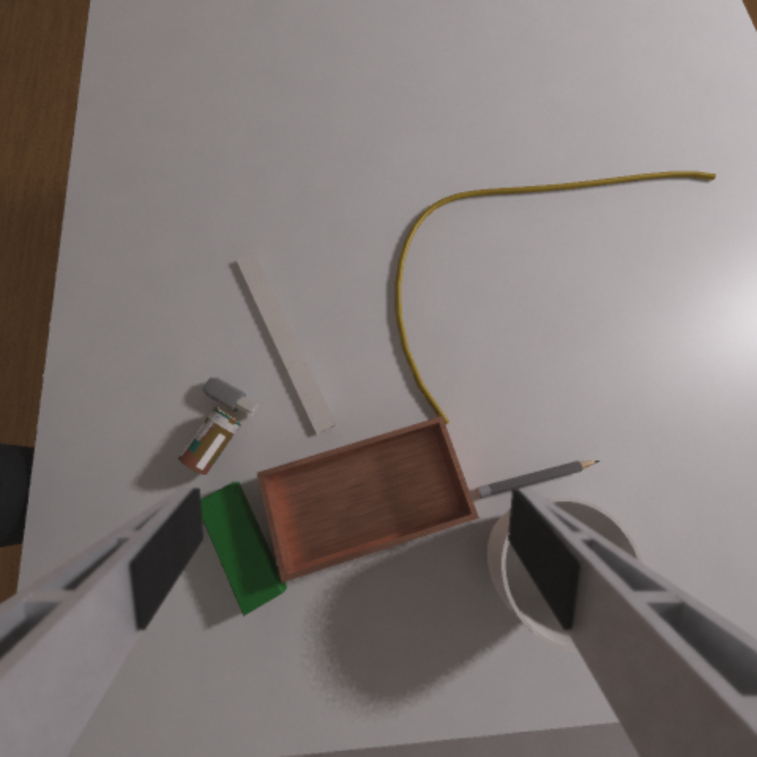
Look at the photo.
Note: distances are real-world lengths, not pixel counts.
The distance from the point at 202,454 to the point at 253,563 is 0.092m.
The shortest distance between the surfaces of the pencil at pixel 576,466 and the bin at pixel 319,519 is 0.013m.
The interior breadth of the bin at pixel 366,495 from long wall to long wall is 0.071m.
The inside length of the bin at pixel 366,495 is 0.141m.
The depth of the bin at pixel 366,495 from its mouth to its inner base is 0.030m.
